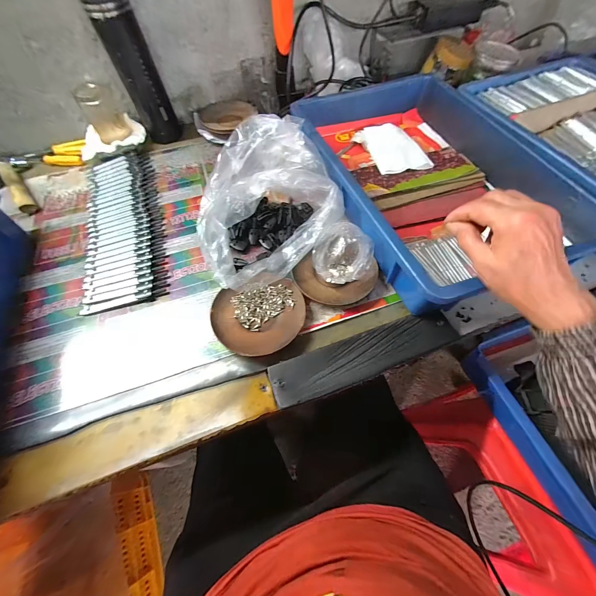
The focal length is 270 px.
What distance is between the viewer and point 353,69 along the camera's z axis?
550 mm

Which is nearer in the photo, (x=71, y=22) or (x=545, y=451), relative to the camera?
(x=545, y=451)

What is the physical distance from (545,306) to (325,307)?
215 millimetres

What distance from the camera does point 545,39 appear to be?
64.5cm

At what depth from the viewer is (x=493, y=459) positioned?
1.383 ft

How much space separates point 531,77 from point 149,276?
758 mm

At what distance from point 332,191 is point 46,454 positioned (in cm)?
43.6

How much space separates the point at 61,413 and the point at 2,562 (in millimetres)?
287

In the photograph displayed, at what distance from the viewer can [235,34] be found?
490mm

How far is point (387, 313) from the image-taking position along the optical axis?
346mm

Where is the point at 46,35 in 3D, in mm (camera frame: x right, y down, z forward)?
(-393, -411, 416)

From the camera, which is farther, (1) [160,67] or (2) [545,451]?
(1) [160,67]

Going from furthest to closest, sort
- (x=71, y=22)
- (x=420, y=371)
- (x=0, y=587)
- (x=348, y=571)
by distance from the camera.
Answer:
(x=420, y=371) → (x=71, y=22) → (x=0, y=587) → (x=348, y=571)

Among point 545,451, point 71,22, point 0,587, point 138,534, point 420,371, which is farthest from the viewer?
point 420,371

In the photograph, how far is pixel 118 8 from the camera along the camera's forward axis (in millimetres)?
384

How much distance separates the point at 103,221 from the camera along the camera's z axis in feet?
1.440

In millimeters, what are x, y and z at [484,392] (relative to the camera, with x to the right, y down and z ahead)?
(276, 140, 394)

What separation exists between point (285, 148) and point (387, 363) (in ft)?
1.026

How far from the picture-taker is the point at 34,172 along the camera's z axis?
0.528 m

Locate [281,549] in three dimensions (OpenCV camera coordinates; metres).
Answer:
(-0.020, 0.297, 0.315)

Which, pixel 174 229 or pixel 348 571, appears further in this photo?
pixel 174 229

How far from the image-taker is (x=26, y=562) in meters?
0.397

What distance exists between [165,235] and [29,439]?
294 mm
